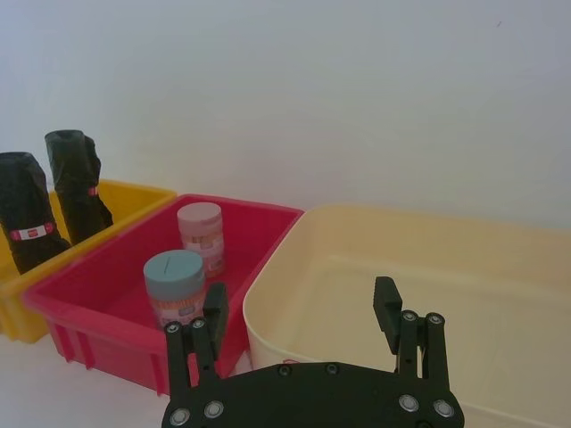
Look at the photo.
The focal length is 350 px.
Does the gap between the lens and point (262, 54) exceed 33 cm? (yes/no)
yes

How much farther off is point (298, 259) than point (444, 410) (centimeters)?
29.8 cm

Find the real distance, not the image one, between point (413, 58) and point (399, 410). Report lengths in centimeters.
40.3 cm

